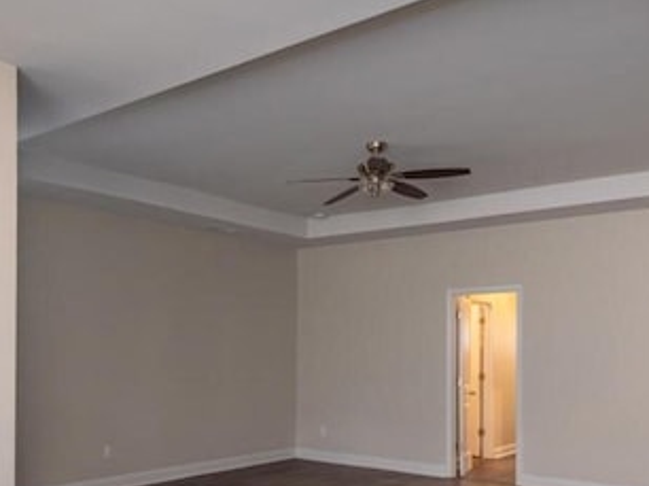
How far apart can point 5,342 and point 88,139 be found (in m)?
2.29

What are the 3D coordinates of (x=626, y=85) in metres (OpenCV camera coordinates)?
(1.68, -0.85, 4.18)

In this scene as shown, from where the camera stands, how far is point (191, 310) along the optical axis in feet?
24.5

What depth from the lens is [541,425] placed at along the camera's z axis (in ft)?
22.8

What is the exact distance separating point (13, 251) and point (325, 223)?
16.0 ft

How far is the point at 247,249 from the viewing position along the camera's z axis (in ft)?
27.0

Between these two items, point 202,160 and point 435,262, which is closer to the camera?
point 202,160

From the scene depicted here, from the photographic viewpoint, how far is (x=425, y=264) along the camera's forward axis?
7912mm

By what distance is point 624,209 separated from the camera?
660 centimetres

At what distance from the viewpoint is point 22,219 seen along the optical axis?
5942 millimetres

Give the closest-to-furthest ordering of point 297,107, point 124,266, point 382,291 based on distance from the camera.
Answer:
point 297,107
point 124,266
point 382,291

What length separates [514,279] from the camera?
7.28 meters

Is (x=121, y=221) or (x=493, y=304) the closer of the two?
(x=121, y=221)

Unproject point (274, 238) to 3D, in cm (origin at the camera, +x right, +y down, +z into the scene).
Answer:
(-60, -2, 800)

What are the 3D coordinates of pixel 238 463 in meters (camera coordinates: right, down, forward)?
(-1.01, 2.59, 7.74)

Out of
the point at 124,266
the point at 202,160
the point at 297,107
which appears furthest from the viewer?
the point at 124,266

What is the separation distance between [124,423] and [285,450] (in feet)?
8.39

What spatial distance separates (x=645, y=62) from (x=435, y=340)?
437cm

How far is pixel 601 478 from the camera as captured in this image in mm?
6533

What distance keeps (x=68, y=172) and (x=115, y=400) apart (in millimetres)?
2280

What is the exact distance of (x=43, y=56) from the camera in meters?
3.27

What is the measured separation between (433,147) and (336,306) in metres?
3.68
